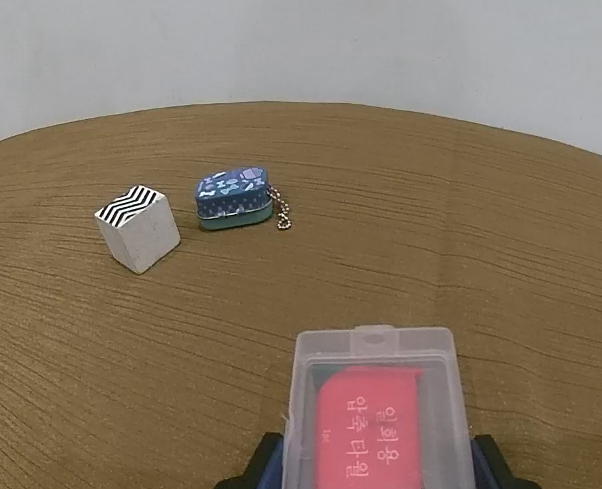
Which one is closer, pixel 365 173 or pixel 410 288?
pixel 410 288

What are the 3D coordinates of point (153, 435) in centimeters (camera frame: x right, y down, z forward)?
(-5.4, 6.2, 12.4)

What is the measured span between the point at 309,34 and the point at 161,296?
276mm

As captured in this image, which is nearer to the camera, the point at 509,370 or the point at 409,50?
the point at 509,370

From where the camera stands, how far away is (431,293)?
0.16m

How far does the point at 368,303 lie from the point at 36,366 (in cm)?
15.7

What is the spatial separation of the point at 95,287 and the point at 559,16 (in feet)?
1.21

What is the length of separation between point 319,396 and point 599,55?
1.102 feet

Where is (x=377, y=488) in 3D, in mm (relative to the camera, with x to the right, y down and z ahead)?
(18, 60, 86)

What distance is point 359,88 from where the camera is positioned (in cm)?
35.3

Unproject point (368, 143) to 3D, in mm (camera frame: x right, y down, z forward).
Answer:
(44, -72, 277)

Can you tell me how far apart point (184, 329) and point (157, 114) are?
12.89 inches

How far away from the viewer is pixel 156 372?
0.477 ft

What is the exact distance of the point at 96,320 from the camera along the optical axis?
17.4cm

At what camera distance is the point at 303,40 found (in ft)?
1.13

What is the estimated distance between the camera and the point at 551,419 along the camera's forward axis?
0.11 m

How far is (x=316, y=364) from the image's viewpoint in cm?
12.0

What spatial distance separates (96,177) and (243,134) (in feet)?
0.41

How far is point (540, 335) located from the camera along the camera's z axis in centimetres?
13.5

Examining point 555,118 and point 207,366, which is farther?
point 555,118

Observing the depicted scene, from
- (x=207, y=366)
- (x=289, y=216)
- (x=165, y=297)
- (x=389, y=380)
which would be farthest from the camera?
(x=289, y=216)

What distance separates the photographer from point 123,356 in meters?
0.15

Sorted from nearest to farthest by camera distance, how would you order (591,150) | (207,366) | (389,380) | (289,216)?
1. (389,380)
2. (207,366)
3. (289,216)
4. (591,150)
